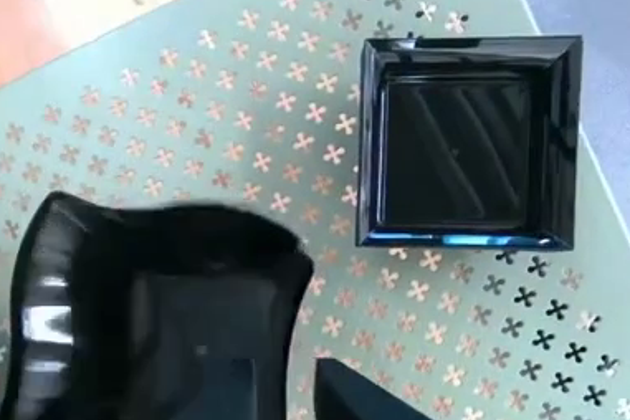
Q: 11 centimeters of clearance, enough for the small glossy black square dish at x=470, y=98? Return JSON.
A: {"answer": true}
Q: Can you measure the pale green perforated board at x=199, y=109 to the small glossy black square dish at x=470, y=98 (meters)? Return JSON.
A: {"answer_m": 0.089}
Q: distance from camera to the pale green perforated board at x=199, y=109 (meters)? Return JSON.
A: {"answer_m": 0.189}
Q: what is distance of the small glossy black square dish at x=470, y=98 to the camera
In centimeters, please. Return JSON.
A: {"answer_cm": 16.4}
